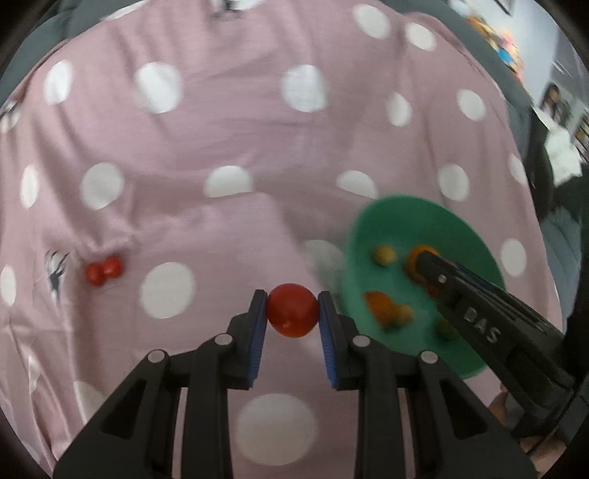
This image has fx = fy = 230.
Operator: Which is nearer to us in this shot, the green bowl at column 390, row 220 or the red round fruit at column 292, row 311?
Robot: The red round fruit
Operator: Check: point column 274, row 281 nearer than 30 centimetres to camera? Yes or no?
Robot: Yes
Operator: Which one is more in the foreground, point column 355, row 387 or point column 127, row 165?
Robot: Point column 355, row 387
